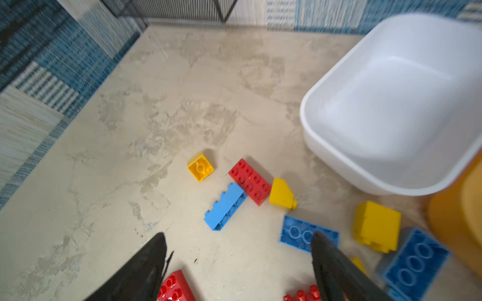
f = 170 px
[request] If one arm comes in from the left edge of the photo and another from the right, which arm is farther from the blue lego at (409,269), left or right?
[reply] left
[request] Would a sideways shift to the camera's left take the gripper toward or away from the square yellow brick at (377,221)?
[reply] away from
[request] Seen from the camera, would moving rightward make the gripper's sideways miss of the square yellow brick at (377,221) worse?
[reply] no
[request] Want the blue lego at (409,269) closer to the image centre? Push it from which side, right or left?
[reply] right
